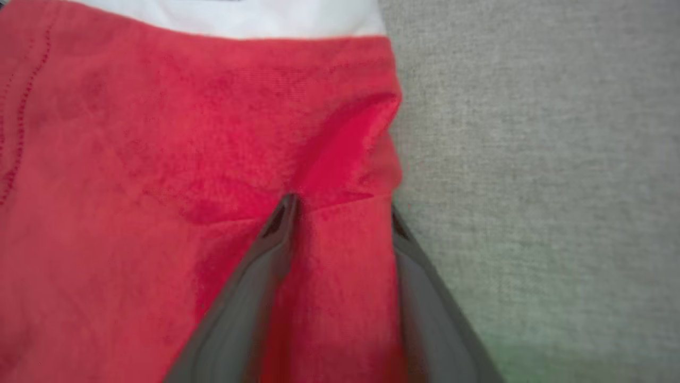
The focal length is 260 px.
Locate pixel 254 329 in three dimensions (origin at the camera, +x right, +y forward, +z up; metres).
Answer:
(-0.021, 0.065, -0.036)

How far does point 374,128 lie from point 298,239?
0.156ft

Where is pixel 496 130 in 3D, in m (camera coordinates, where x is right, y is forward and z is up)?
(0.056, 0.090, 0.020)

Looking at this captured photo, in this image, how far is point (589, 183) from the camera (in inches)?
3.12

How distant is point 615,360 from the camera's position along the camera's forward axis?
0.224 ft

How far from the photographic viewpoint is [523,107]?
9.0 centimetres

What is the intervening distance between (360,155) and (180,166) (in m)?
0.085

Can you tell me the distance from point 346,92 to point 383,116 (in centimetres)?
2.1

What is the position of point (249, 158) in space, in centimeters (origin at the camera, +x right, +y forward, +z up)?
(-3.9, 11.3, 1.3)

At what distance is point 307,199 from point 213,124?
62 mm

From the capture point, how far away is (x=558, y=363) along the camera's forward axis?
0.072 meters

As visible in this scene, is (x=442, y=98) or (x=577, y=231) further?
(x=442, y=98)

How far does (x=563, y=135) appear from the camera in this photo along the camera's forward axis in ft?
0.277

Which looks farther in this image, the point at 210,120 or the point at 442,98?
the point at 210,120

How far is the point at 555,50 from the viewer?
92 millimetres

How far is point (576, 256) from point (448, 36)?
0.091 metres

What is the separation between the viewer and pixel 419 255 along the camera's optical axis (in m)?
0.078

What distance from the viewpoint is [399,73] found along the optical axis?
0.347ft

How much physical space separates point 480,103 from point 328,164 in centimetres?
6.0

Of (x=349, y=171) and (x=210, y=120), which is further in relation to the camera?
(x=210, y=120)

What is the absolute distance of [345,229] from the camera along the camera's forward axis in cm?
8.5
